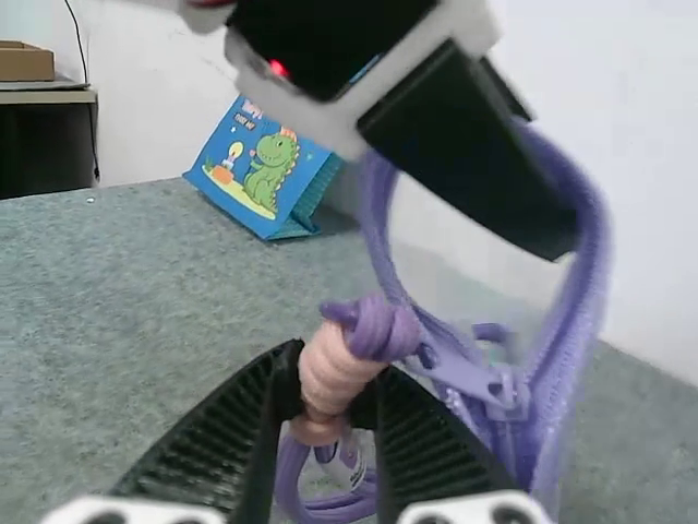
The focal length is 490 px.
<question>Depth ordering question: the spot at pixel (x=123, y=492) in front of the spot at pixel (x=29, y=145) relative to the camera?</question>
<answer>yep</answer>
<question>What's the depth of the spot at pixel (x=256, y=431) in this frame, in cm? Roughly is fine. Spell it out.</question>
<answer>nine centimetres</answer>
<question>How far would I have to move to get from the spot at pixel (x=357, y=352) to the spot at pixel (x=29, y=145) in a straight line, in cm? Roughly is fine. Spell it out.</question>
<answer>one hundred thirty centimetres</answer>
<question>Distance of the spot at pixel (x=458, y=320) from the lens, in cm? Roughly is fine. Spell it out.</question>
<answer>forty-seven centimetres</answer>
<question>Camera distance of the spot at pixel (x=169, y=224), in cm? Roughly is fine. Spell it out.</question>
<answer>fifty-six centimetres</answer>
<question>How far is the spot at pixel (x=668, y=352) from where the picture was taken, in cm? Roughly is fine. Spell it out.</question>
<answer>forty-five centimetres</answer>
<question>The spot at pixel (x=357, y=352) — depth, in cm? Roughly is fine. Spell it out.</question>
<answer>ten centimetres</answer>
<question>Give the 3D distance separating the spot at pixel (x=256, y=431) and the spot at pixel (x=458, y=320). Report lengths in cm. Roughly is fine. Spell it out.</question>
<answer>forty centimetres</answer>
